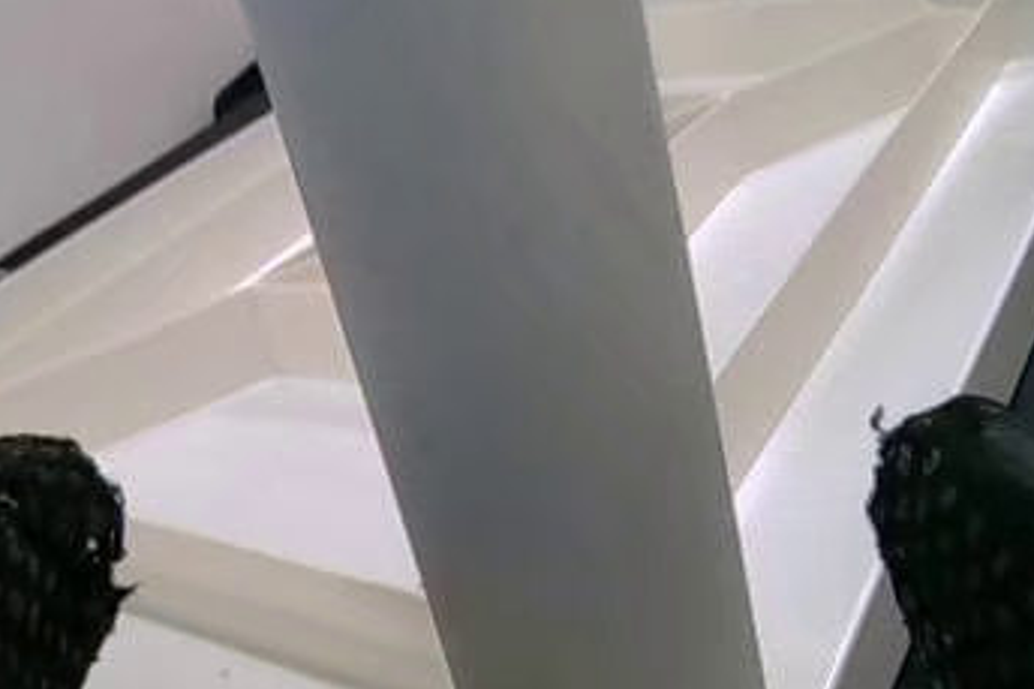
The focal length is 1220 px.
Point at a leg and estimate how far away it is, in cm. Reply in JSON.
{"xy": [470, 287], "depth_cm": 10.1}
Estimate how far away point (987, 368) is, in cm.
27.7
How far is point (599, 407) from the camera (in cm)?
10.5
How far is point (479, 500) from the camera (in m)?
0.110
